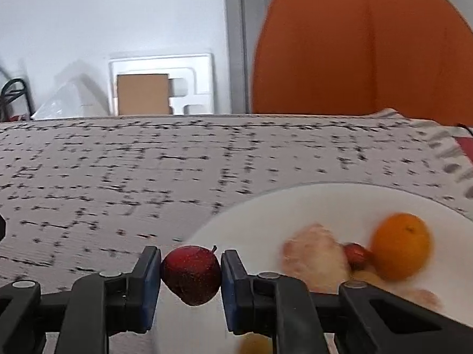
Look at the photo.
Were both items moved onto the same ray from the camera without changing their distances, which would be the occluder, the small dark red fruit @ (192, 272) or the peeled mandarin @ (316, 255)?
the small dark red fruit
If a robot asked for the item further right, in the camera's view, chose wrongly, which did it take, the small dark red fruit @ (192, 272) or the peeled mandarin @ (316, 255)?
the small dark red fruit
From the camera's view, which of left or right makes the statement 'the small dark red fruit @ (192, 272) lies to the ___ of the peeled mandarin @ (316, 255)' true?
left
